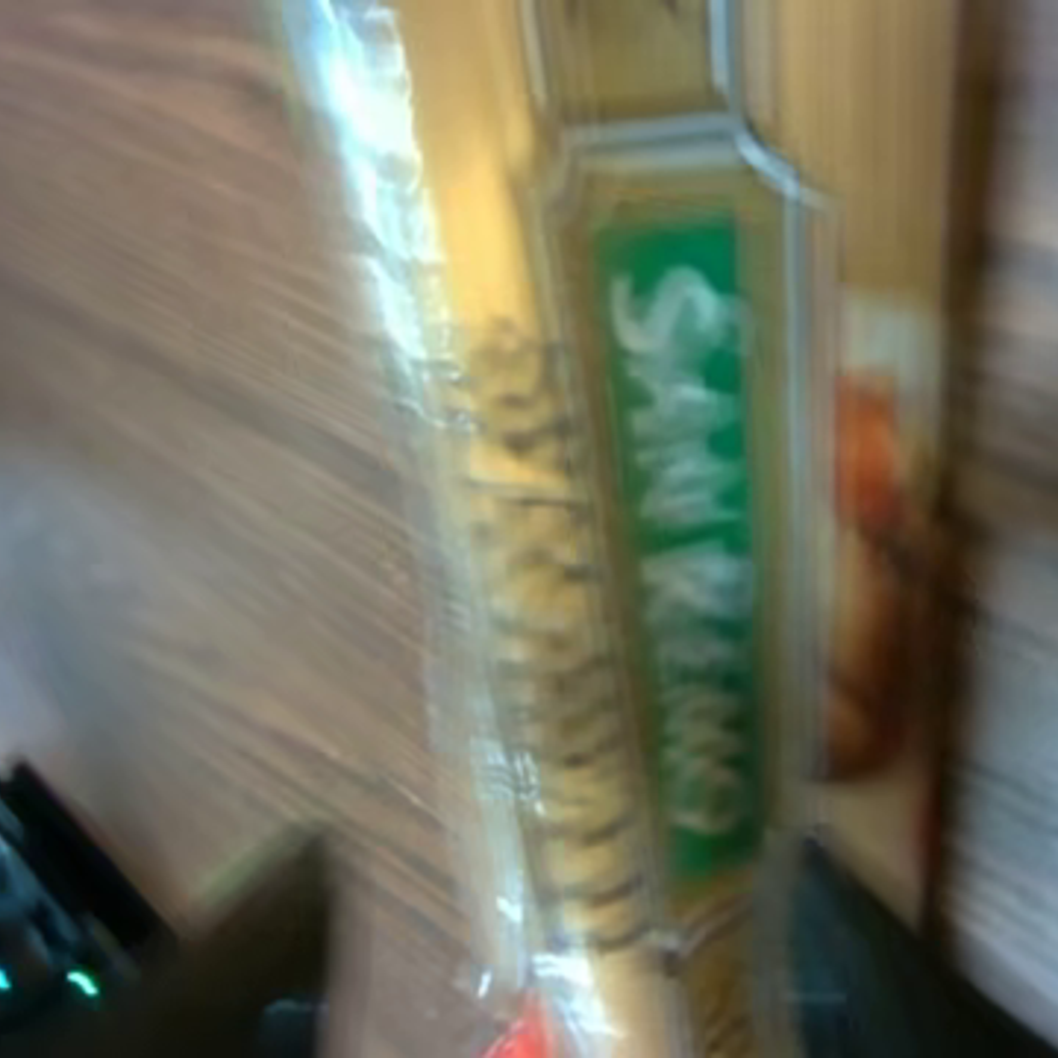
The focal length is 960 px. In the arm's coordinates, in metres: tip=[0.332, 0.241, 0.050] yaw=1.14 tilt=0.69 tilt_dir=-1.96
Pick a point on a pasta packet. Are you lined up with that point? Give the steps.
Pasta packet: at (639, 589)
Where the gripper would land, going straight down: (583, 848)
Error right in the picture ~ -0.002 m
Error up in the picture ~ 0.026 m
Picture right, in the arm's axes = (cos(yaw), sin(yaw)) = (cos(1.14), sin(1.14)) = (0.418, 0.909)
Picture up, in the arm's axes = (-sin(yaw), cos(yaw)) = (-0.909, 0.418)
Move = error right * picture right + error up * picture up = -0.002 * (0.418, 0.909) + 0.026 * (-0.909, 0.418) = (-0.024, 0.009) m
Target = tip + move = (0.332, 0.241) + (-0.024, 0.009) = (0.308, 0.250) m
Length of the move = sqrt((-0.024)**2 + 0.009**2) = 0.026 m
Lined up (within 0.02 m)? 0.026 >= 0.02, so no
